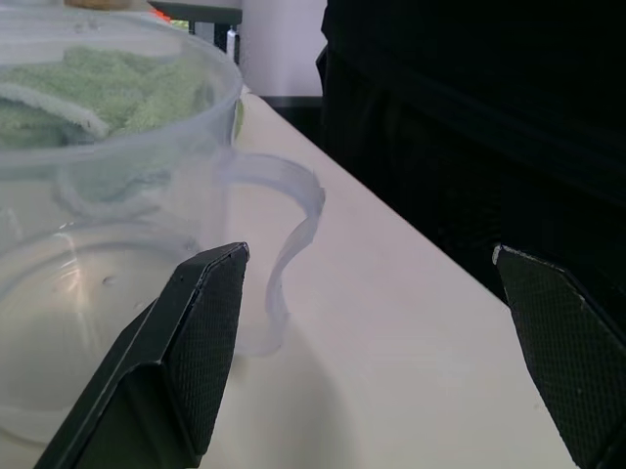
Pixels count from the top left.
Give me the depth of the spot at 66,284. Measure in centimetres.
About 16.5 cm.
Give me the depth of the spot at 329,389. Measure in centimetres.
About 14.7 cm.
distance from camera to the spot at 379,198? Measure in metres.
About 0.316 m.
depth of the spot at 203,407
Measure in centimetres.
About 6.8 cm.
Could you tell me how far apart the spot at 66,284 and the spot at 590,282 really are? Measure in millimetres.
About 184 mm.
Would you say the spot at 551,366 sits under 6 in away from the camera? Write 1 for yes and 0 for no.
1
